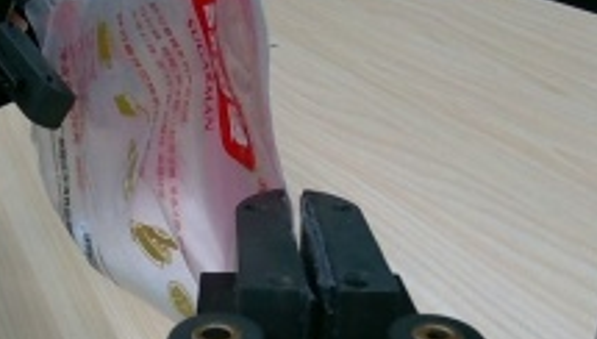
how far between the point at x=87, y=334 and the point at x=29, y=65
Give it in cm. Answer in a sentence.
In the real scene, the point at x=87, y=334 and the point at x=29, y=65 are separated by 17.6 centimeters, point to point.
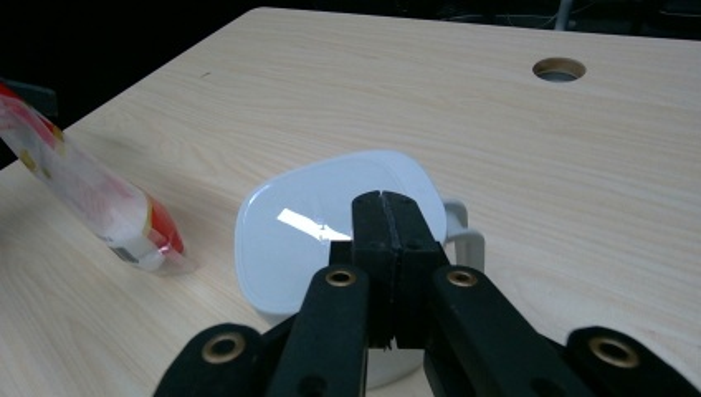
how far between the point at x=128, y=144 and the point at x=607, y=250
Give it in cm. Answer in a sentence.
In the real scene, the point at x=128, y=144 and the point at x=607, y=250 are separated by 49.6 centimeters, point to point.
